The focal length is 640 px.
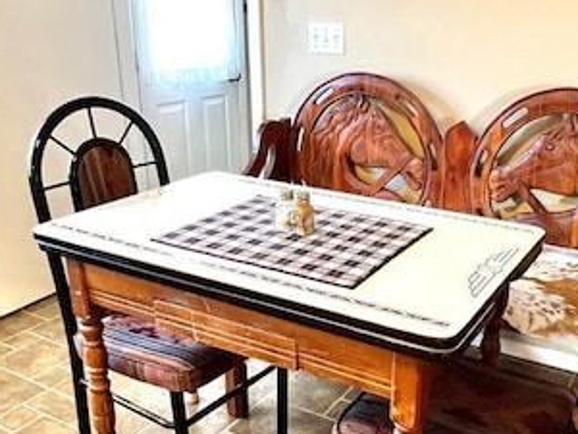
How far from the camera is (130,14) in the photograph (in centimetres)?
329

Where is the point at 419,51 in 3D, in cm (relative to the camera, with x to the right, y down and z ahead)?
(50, -63, 241)

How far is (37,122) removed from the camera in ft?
9.76

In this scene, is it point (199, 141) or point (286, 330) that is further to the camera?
point (199, 141)

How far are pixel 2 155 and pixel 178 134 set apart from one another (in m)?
1.12

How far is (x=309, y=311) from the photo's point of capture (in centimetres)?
117

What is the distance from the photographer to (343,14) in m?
2.54

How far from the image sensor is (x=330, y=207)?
1.75m

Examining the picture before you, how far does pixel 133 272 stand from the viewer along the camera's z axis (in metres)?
1.43

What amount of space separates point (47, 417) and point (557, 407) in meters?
1.70

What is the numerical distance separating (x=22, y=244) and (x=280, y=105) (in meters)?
1.29

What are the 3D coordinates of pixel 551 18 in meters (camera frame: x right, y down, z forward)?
(0.90, -0.68, 2.11)

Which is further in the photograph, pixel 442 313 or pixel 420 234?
pixel 420 234

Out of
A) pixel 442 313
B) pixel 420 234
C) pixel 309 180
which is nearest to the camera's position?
pixel 442 313

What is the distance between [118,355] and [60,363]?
103 centimetres

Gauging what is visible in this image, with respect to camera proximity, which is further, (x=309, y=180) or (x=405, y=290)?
(x=309, y=180)

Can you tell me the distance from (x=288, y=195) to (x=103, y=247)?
0.44m

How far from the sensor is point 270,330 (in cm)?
129

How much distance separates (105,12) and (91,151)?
4.95ft

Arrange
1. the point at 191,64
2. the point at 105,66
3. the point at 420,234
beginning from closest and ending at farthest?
1. the point at 420,234
2. the point at 105,66
3. the point at 191,64

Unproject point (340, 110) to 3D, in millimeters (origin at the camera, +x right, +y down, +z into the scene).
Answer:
(215, -424, 2575)

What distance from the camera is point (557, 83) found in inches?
84.5

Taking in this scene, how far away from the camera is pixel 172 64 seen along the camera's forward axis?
145 inches
